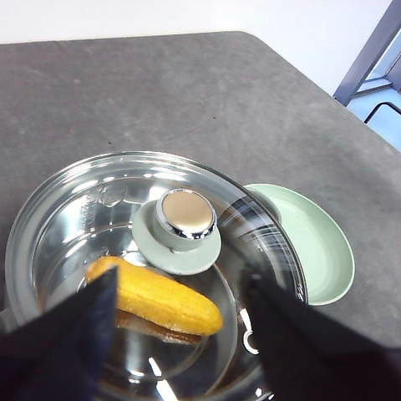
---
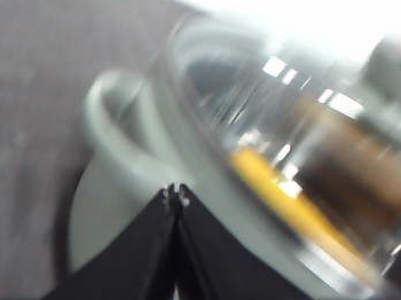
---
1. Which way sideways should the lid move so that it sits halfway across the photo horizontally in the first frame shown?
right
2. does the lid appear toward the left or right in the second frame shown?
right
